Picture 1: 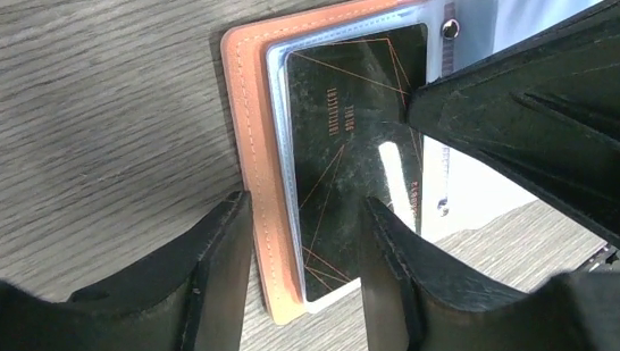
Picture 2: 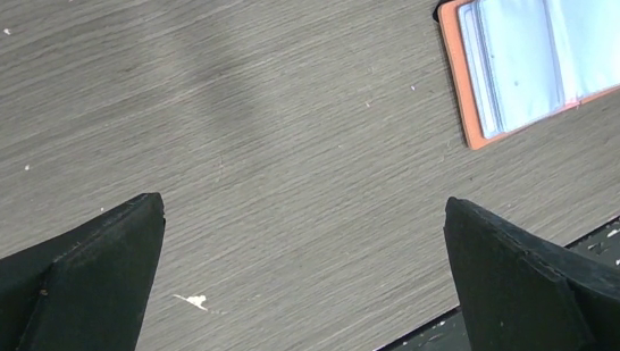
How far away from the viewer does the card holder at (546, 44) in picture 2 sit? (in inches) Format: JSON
{"value_in": 13.3}
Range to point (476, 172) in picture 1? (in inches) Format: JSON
{"value_in": 7.7}
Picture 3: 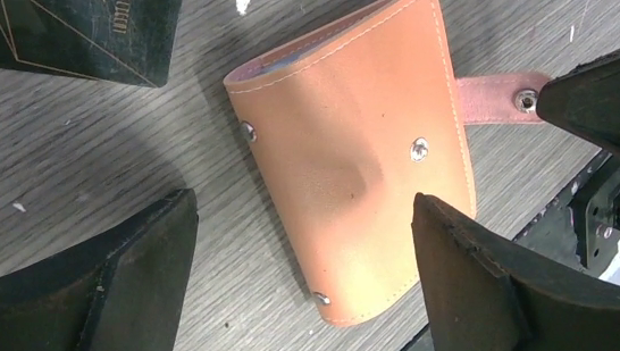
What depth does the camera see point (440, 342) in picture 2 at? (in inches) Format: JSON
{"value_in": 15.2}
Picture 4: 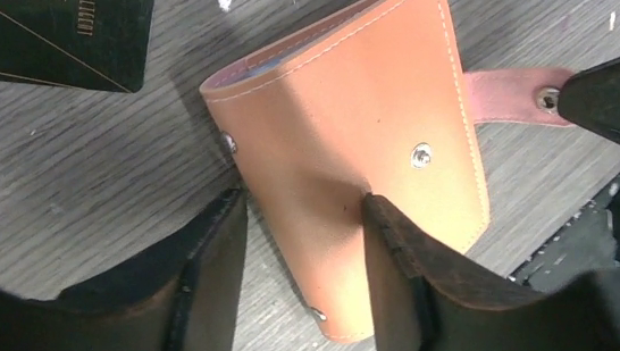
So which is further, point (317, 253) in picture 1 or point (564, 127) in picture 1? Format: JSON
{"value": "point (317, 253) in picture 1"}
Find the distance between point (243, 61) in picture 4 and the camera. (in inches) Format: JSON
{"value_in": 5.3}
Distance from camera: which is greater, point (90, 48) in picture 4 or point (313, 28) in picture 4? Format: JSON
{"value": "point (313, 28) in picture 4"}
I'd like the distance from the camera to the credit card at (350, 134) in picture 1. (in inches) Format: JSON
{"value_in": 6.2}
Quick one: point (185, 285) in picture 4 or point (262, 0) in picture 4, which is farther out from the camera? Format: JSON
{"value": "point (262, 0) in picture 4"}
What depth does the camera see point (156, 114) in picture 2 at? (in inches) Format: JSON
{"value_in": 11.1}
